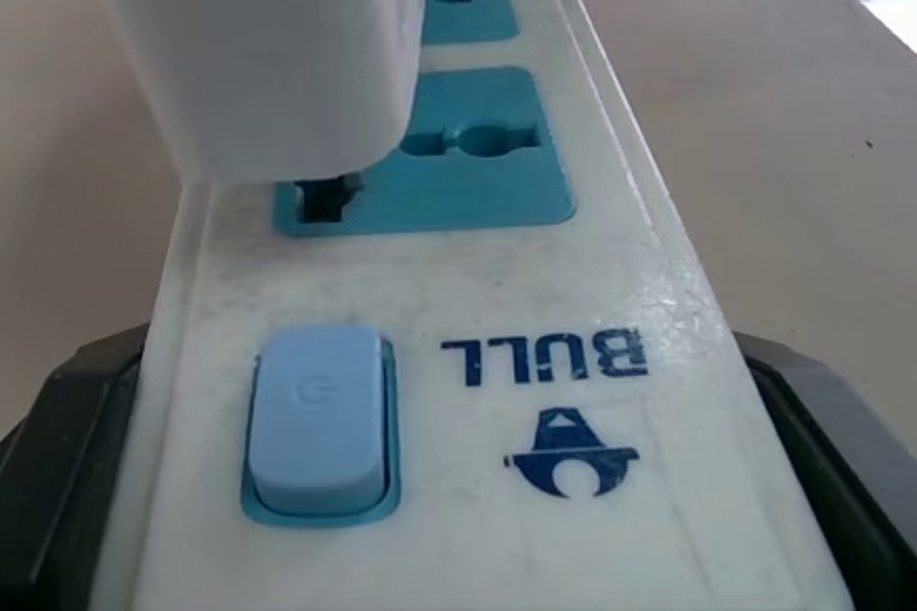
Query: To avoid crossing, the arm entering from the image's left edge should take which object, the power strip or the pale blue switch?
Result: the pale blue switch
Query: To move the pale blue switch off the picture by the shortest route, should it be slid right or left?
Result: left
